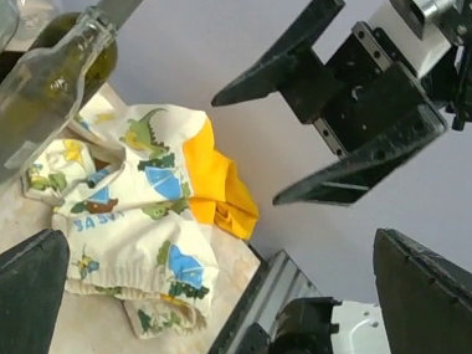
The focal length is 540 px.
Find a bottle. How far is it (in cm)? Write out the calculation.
Pixel: (35, 102)
Endpoints: (16, 67), (75, 114)
Span in the image = √((75 − 16)² + (114 − 67)²) = 75 px
Physical span ≈ 6.0 cm
Depth = focal length × physical span / span in the image = 540 × 6.0 / 75 = 43.2 cm
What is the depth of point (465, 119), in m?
0.444
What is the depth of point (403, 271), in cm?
12.4
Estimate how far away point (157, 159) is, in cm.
68.7
